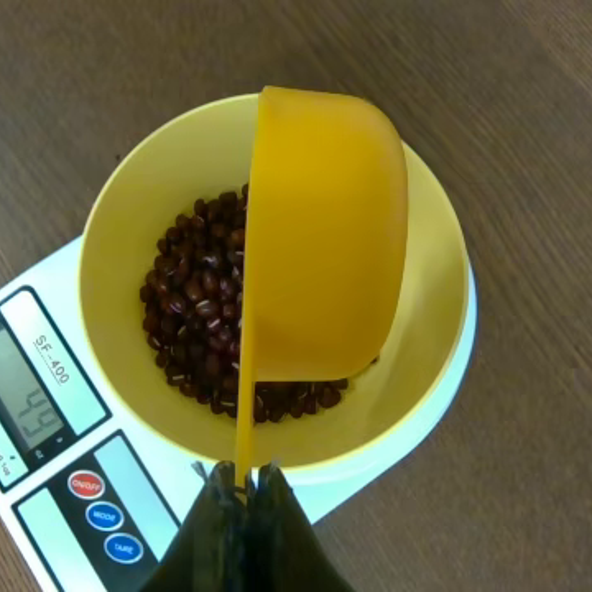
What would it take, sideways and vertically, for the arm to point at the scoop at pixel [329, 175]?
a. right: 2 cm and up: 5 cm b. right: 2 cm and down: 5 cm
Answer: a
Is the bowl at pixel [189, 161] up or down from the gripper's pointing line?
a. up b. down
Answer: a
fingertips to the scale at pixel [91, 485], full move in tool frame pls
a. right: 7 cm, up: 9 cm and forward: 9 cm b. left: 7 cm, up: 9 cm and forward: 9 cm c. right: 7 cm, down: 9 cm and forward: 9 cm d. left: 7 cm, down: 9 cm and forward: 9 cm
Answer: d
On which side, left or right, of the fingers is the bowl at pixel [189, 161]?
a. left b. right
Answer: a
